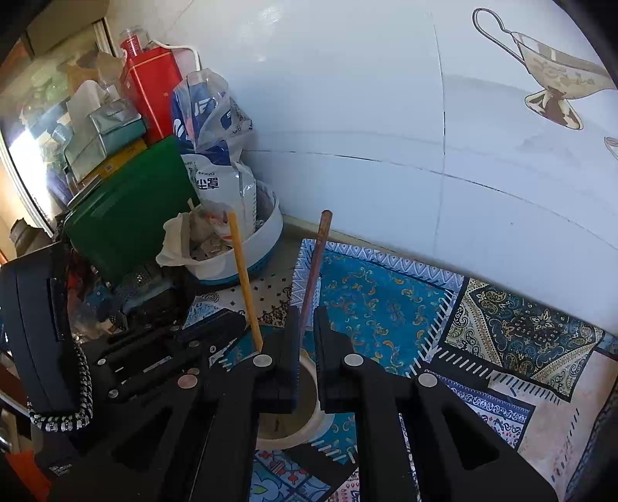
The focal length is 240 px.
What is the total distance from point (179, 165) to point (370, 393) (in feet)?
1.468

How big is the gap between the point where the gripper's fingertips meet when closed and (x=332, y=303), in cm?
20.0

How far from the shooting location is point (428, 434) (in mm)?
46

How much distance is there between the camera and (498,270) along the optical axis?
0.648 ft

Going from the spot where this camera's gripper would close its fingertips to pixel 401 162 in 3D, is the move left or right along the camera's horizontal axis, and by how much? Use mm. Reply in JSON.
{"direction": "right", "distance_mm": 97}

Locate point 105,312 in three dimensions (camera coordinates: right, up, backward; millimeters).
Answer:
(-356, -105, -313)

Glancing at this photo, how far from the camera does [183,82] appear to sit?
19.2cm

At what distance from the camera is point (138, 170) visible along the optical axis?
12.72 inches

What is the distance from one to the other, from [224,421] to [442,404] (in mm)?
64

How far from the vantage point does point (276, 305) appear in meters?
0.334

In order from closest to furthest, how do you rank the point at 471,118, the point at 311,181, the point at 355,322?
the point at 471,118 → the point at 355,322 → the point at 311,181

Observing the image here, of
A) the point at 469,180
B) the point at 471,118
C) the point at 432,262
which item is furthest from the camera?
the point at 432,262

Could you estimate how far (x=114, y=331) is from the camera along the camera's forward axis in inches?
12.41

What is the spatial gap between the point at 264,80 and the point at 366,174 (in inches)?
6.80

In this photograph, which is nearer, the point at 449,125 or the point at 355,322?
the point at 449,125

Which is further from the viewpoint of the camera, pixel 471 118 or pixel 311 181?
pixel 311 181

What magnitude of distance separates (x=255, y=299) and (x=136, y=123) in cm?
39.4

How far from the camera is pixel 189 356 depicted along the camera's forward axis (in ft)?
0.382

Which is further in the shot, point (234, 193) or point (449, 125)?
point (234, 193)

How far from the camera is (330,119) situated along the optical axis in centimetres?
22.6

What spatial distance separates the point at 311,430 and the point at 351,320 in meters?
0.171

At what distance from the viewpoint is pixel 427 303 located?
0.278 m

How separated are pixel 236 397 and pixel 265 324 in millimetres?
270

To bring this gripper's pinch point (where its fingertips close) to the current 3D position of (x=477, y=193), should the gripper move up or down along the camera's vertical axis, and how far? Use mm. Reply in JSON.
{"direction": "up", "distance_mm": 93}

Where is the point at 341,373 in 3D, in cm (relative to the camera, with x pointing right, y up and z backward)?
(1.4, -4.1, -7.4)

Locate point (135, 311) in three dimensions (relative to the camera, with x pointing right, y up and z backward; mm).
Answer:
(-276, -92, -318)

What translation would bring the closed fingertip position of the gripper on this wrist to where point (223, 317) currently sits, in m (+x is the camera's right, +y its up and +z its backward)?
(-0.057, -0.008, -0.032)
